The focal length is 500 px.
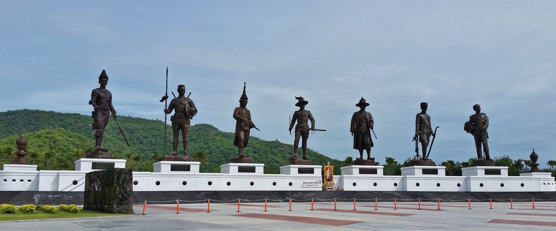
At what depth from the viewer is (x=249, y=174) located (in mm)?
33906

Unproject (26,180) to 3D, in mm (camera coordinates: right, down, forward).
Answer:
(-14604, 3775, 28938)

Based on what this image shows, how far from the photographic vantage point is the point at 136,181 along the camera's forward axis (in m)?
30.5

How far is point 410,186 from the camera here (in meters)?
37.0

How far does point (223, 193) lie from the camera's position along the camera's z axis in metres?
31.4

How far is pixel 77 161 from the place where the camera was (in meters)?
30.8

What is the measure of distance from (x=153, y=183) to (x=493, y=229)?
74.7ft

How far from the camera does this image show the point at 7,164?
2881 centimetres

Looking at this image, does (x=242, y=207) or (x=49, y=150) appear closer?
(x=242, y=207)

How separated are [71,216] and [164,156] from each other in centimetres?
1649

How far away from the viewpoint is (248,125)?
3494 centimetres

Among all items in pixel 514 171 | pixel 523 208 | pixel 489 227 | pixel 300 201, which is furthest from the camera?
pixel 514 171

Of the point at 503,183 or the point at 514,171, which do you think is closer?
the point at 503,183

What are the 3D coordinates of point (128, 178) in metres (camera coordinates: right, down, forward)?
(-5.54, 2.32, 18.45)

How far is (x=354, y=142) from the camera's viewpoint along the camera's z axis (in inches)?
1505

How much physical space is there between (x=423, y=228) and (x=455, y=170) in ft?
214

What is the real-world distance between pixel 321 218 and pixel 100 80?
2035 centimetres

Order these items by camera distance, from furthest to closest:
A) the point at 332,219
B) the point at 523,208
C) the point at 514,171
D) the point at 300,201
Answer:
the point at 514,171 → the point at 300,201 → the point at 523,208 → the point at 332,219

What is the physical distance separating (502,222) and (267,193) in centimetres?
1856

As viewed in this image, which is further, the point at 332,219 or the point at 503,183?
the point at 503,183

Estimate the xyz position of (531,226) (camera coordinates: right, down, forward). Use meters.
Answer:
(7.18, 3.13, 14.15)

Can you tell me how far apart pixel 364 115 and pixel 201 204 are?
16059 mm

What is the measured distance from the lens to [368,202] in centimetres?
3120
